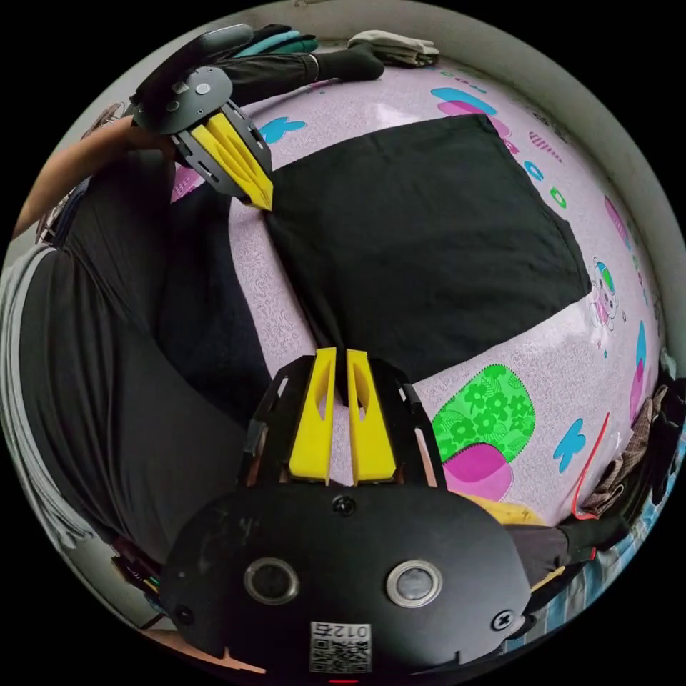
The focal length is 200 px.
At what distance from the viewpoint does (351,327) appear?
21.3cm

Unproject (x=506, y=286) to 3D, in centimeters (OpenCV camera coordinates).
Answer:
(19.1, -7.3, 18.4)

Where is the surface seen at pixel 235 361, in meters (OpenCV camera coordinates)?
(-0.123, 0.014, 0.205)

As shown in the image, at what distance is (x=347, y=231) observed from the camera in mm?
208

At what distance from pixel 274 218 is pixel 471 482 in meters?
0.441

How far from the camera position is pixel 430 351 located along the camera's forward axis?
0.671 feet

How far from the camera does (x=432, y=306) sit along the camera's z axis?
200mm

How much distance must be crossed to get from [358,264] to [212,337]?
187 millimetres

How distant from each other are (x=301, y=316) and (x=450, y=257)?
0.182 metres

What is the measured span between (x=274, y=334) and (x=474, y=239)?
10.32 inches

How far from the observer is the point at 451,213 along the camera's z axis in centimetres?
18.6

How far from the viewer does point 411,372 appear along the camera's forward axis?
8.21 inches

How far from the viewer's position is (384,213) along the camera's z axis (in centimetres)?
20.0

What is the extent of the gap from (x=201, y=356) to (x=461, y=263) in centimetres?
32.4

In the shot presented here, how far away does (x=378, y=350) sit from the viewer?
20.9 cm

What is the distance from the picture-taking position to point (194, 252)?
213mm

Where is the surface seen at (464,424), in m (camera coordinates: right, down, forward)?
(0.143, 0.091, 0.205)

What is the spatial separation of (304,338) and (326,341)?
2.7 centimetres
